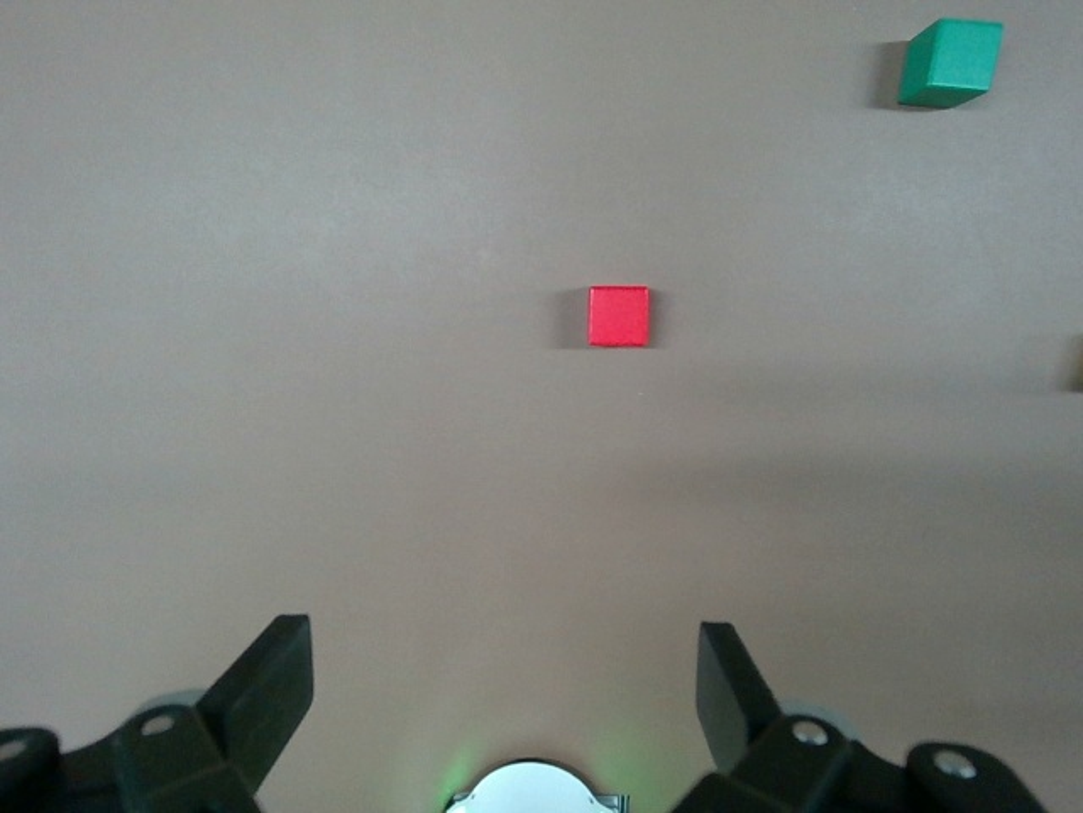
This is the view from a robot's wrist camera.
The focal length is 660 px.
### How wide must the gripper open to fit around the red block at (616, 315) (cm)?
roughly 5.4 centimetres

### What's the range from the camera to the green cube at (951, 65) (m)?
Roughly 0.503 metres from the viewpoint.

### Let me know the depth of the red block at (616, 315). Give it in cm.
I'd estimate 55.6 centimetres.

